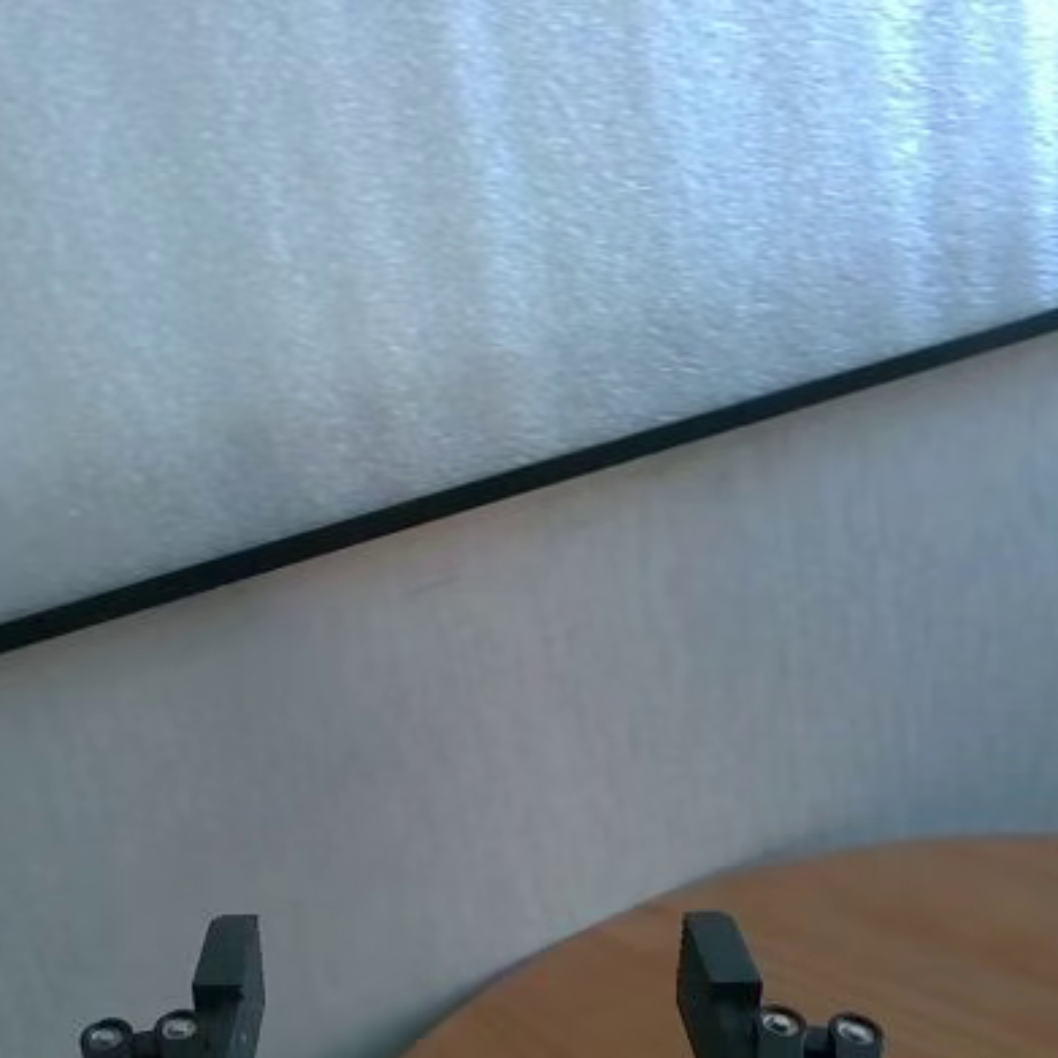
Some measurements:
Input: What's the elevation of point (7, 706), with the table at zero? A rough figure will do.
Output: 214 mm.
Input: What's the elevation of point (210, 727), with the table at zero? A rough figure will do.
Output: 177 mm.
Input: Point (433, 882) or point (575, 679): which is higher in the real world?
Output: Point (575, 679).
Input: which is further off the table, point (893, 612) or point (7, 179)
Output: Point (7, 179).
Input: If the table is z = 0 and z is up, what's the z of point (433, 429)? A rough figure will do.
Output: 276 mm.
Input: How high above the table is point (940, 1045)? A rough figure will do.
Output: 0 mm.
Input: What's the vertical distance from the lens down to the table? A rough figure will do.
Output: 327 mm.
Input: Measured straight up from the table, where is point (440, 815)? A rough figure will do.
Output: 95 mm.
